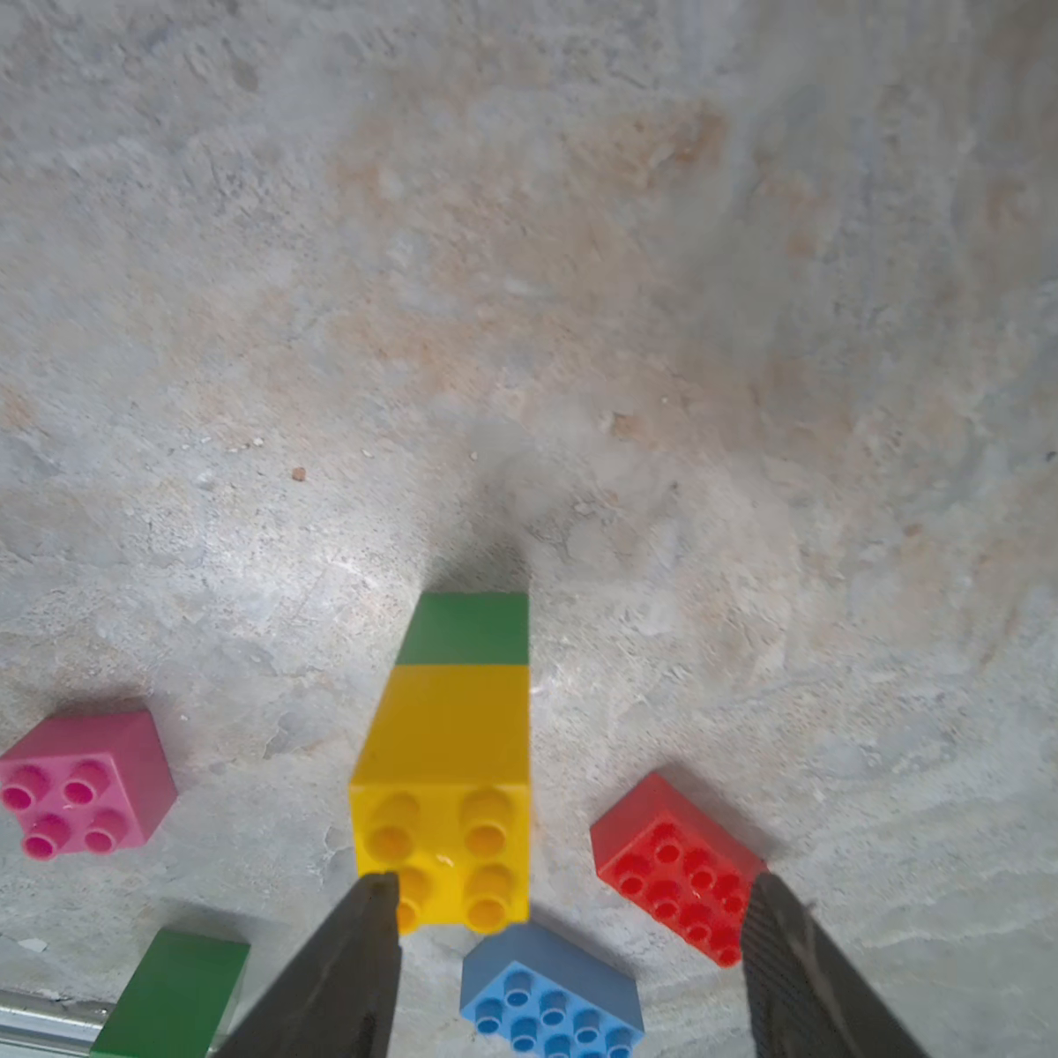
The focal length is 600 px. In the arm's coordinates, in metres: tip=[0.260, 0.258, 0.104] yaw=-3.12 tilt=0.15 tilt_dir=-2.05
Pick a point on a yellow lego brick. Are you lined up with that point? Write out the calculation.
Yellow lego brick: at (441, 787)
Spot straight below the gripper: (549, 630)
Gap right in the picture ≈ -0.022 m
Gap up in the picture ≈ 0.009 m, ignoring height (the point only appears below the landing spot because of the viewpoint)
Picture right, in the arm's axes = (cos(yaw), sin(yaw)) = (cos(-3.12), sin(-3.12)) = (-1.000, -0.022)
Picture up, in the arm's axes = (-sin(yaw), cos(yaw)) = (0.022, -1.000)
Move = gap right * picture right + gap up * picture up = -0.022 * (-1.000, -0.022) + 0.009 * (0.022, -1.000) = (0.022, -0.009) m
Goal = tip + move = (0.260, 0.258) + (0.022, -0.009) = (0.282, 0.249) m
Distance to move = sqrt(0.022^2 + (-0.009)^2) = 0.024 m
Lined up (within 0.02 m)? 0.024 >= 0.02, so no
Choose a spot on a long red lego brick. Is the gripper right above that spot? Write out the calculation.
Long red lego brick: at (670, 857)
Spot straight below the gripper: (549, 630)
Gap right in the picture ≈ 0.038 m
Gap up in the picture ≈ -0.067 m
Picture right, in the arm's axes = (cos(yaw), sin(yaw)) = (cos(-3.12), sin(-3.12)) = (-1.000, -0.022)
Picture up, in the arm's axes = (-sin(yaw), cos(yaw)) = (0.022, -1.000)
Move = gap right * picture right + gap up * picture up = 0.038 * (-1.000, -0.022) + (-0.067) * (0.022, -1.000) = (-0.039, 0.066) m
Goal = tip + move = (0.260, 0.258) + (-0.039, 0.066) = (0.221, 0.324) m
Distance to move = sqrt((-0.039)^2 + 0.066^2) = 0.077 m
Lined up (within 0.02 m)? 0.077 >= 0.02, so no
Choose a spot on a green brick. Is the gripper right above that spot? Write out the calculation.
Green brick: at (164, 1023)
Spot straight below the gripper: (549, 630)
Gap right in the picture ≈ -0.124 m
Gap up in the picture ≈ -0.112 m
Picture right, in the arm's axes = (cos(yaw), sin(yaw)) = (cos(-3.12), sin(-3.12)) = (-1.000, -0.022)
Picture up, in the arm's axes = (-sin(yaw), cos(yaw)) = (0.022, -1.000)
Move = gap right * picture right + gap up * picture up = -0.124 * (-1.000, -0.022) + (-0.112) * (0.022, -1.000) = (0.122, 0.115) m
Goal = tip + move = (0.260, 0.258) + (0.122, 0.115) = (0.382, 0.373) m
Distance to move = sqrt(0.122^2 + 0.115^2) = 0.168 m
Lined up (within 0.02 m)? 0.168 >= 0.02, so no
